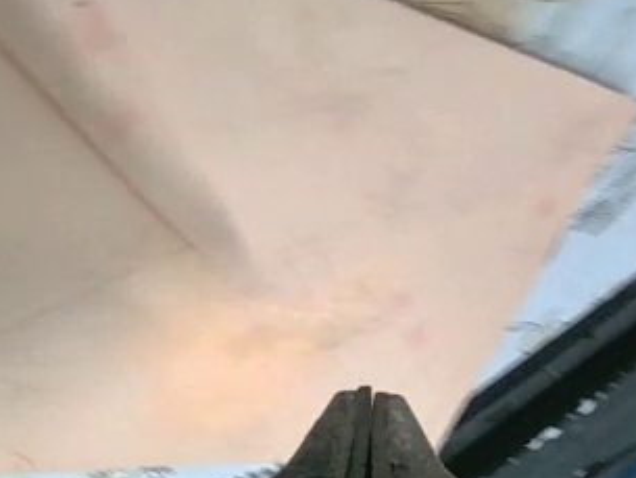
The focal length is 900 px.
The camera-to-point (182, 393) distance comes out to nineteen centimetres.
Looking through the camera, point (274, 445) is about twenty-two centimetres away.
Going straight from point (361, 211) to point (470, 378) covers eight centimetres.
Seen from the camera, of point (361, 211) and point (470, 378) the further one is point (470, 378).
